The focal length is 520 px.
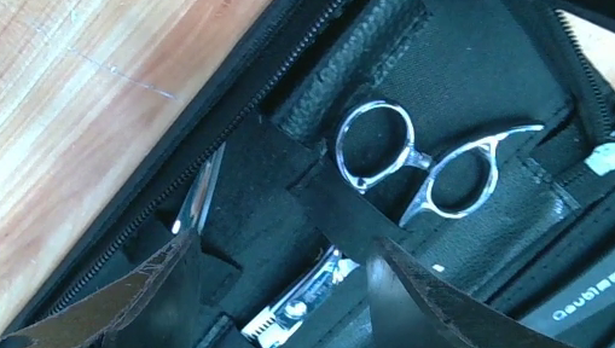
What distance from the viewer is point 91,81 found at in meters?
0.154

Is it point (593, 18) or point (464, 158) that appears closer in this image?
point (593, 18)

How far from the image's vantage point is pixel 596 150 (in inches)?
6.62

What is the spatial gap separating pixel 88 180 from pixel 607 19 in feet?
0.489

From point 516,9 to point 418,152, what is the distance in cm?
5.0

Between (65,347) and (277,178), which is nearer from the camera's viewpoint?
(65,347)

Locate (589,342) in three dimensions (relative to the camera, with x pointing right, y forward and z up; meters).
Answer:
(0.100, 0.187, -0.060)

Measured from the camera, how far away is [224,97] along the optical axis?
0.153 m

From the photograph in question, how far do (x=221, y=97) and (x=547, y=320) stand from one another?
0.134 m

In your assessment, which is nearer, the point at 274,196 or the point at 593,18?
the point at 593,18

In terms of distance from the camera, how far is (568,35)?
0.499ft

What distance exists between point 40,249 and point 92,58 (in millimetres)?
68

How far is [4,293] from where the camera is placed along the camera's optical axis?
176mm

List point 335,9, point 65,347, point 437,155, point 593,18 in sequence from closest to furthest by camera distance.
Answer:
point 65,347
point 593,18
point 335,9
point 437,155

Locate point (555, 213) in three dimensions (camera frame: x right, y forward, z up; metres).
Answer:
(0.083, 0.178, -0.013)

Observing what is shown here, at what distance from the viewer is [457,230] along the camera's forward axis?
0.179 metres

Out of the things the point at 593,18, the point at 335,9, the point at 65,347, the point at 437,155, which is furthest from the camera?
the point at 437,155

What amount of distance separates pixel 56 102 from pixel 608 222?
0.183 m

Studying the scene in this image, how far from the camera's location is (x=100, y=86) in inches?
6.10

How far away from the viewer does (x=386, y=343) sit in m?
0.119

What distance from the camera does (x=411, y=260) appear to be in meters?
0.121

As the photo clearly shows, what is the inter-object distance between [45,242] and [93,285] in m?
0.023

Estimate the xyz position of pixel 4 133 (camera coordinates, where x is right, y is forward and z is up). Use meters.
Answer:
(-0.093, 0.156, 0.012)
